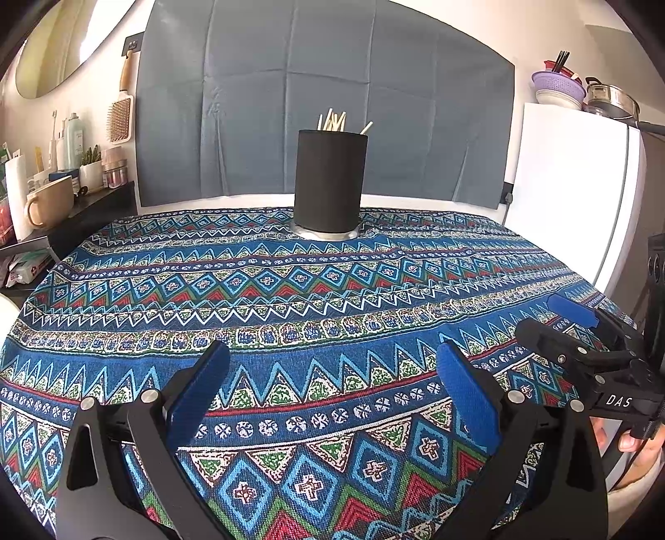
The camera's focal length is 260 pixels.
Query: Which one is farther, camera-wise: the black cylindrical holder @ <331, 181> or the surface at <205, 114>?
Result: The surface at <205, 114>
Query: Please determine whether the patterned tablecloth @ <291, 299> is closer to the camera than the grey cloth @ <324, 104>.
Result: Yes
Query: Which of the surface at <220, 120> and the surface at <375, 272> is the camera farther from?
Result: The surface at <220, 120>
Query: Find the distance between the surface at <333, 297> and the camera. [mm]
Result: About 259 mm
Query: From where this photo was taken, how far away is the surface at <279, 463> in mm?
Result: About 110 mm
